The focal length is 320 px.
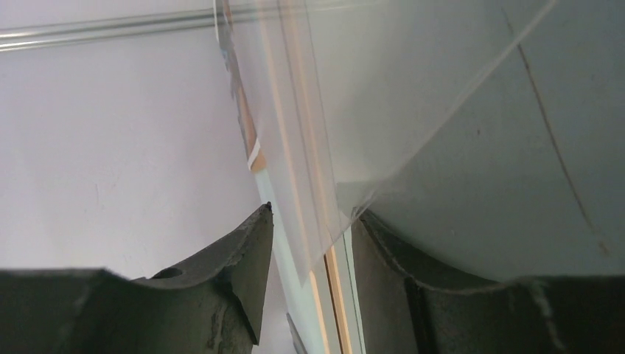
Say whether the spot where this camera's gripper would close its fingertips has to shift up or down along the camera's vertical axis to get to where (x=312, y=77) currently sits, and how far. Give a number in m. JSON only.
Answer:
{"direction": "up", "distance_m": 0.070}

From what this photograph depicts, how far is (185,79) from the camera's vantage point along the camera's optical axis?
71.9 centimetres

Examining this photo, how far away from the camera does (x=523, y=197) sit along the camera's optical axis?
0.204ft

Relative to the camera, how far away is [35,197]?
64.1 cm

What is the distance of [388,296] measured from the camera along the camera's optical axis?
0.254ft

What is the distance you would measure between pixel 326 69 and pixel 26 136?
77.0 cm

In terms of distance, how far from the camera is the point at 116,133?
0.681 meters

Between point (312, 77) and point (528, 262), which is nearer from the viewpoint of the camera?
point (528, 262)

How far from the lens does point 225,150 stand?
0.739 metres

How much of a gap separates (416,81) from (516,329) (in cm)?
6.8

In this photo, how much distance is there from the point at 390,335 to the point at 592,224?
0.151 feet

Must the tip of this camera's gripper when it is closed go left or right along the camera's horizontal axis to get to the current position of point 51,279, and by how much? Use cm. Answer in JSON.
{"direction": "left", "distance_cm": 2.6}

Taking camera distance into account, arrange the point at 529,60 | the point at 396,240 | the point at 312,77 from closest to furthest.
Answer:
the point at 529,60 < the point at 396,240 < the point at 312,77

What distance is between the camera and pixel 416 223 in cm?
10.4

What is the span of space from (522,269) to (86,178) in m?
0.798

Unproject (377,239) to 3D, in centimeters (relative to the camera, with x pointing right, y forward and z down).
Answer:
(2.0, 10.2, 2.0)

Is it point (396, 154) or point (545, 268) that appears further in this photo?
point (396, 154)

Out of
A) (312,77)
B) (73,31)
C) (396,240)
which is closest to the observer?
(396,240)

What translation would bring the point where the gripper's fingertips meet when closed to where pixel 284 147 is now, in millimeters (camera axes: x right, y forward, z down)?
(-25, 130, -43)

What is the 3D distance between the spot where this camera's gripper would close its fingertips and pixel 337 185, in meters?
0.027

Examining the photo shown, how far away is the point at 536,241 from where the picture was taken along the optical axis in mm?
62

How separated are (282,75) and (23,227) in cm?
72.0

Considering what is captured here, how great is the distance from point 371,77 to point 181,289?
3.47 inches

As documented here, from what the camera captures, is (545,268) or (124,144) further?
(124,144)

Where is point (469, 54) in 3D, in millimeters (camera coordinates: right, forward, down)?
(33, 67, -26)

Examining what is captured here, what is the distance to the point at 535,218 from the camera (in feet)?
0.201

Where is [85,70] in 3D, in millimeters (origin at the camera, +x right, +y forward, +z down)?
(-488, 667, -226)
